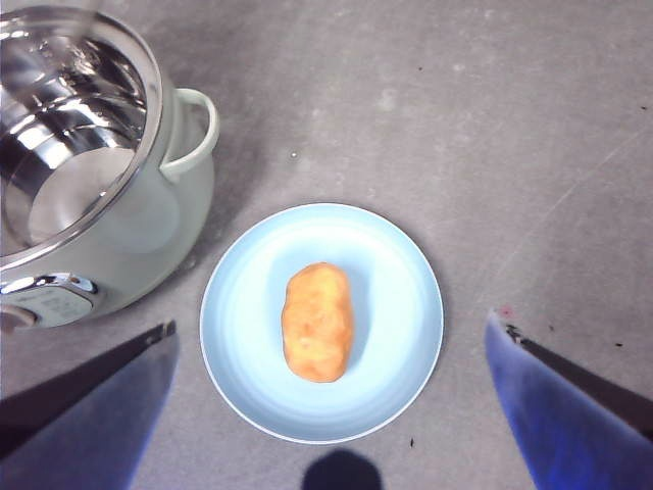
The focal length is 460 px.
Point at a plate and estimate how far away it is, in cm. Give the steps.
Position in the image: (408, 307)
Endpoints: (211, 379), (431, 269)
Size in the image = sqrt((431 - 211)**2 + (379 - 269)**2) = 246 px
Actual size ~ 19.9 cm
Depth = focal length * actual size / size in the image = 460 * 19.9 / 246 = 37.2 cm
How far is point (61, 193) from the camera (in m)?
0.447
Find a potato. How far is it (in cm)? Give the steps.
Position in the image: (318, 321)
Endpoints: (317, 262), (317, 382)
Size in the image = 382 - 262 = 120 px
Actual size ~ 9.1 cm
Depth = focal length * actual size / size in the image = 460 * 9.1 / 120 = 34.9 cm
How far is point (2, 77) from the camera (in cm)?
39.2
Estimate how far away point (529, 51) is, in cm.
49.4
